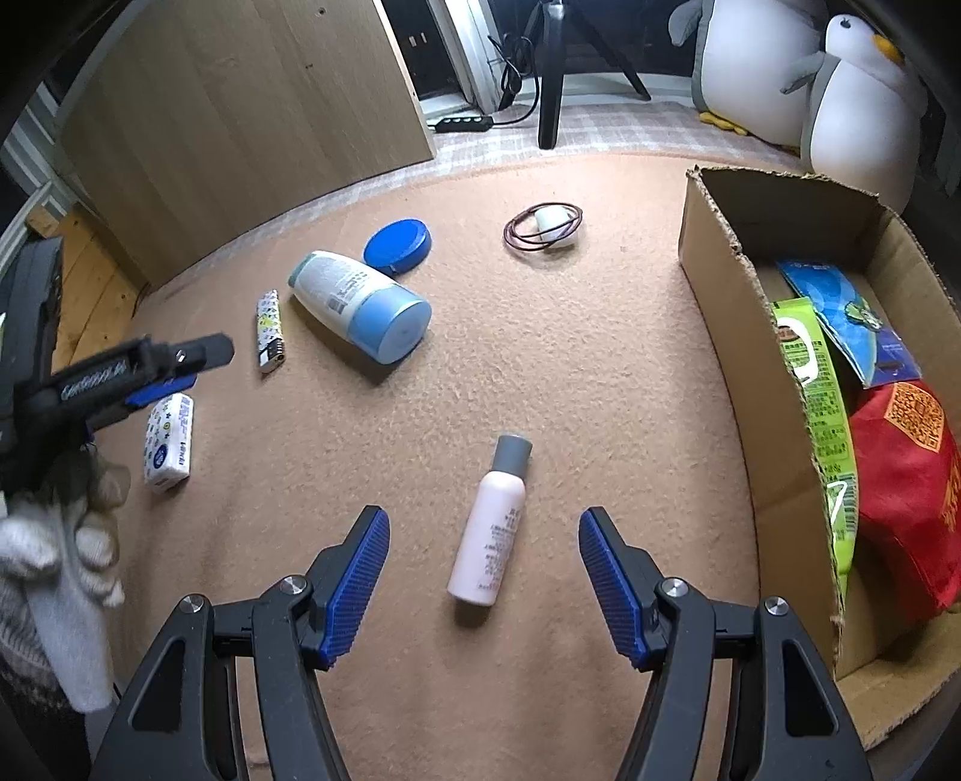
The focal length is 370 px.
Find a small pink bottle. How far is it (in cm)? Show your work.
Position in the image: (490, 522)
Opposite edges: (470, 512), (517, 526)
Size in the image = sqrt((517 - 470)^2 + (526 - 512)^2) = 49 px
Actual size ≈ 2.0 cm
Distance from the camera = focal length * actual size / size in the image = 370 * 2.0 / 49 = 15.1 cm
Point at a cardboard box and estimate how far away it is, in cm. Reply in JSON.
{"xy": [714, 288], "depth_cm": 14.2}
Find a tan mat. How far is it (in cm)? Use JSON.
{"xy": [541, 371], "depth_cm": 18.2}
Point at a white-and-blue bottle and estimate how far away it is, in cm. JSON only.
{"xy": [360, 303], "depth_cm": 19.5}
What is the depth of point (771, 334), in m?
0.097
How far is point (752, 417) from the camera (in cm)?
12.5
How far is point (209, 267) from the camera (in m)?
0.367
